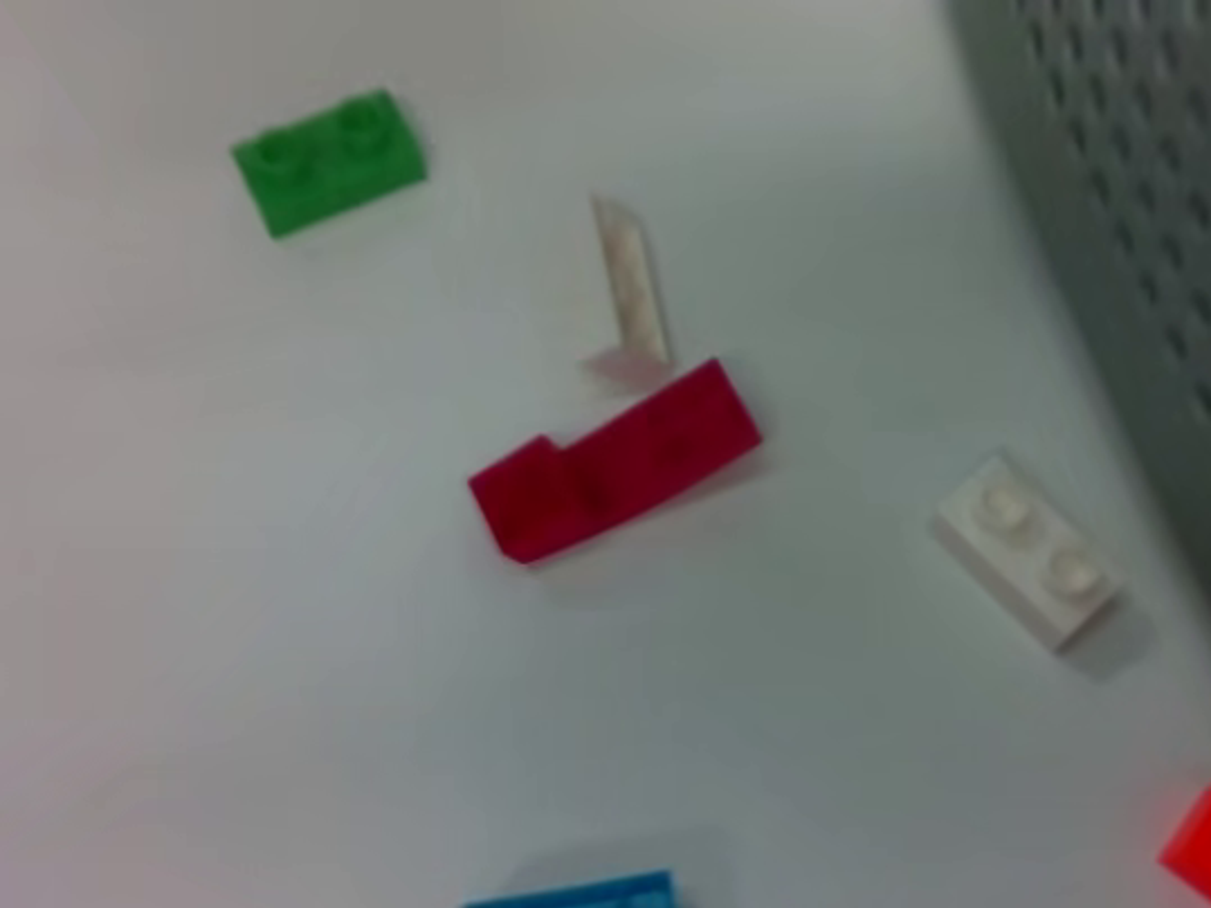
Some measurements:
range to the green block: 9.9 in
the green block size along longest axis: 1.2 in
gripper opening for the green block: 0.7 in
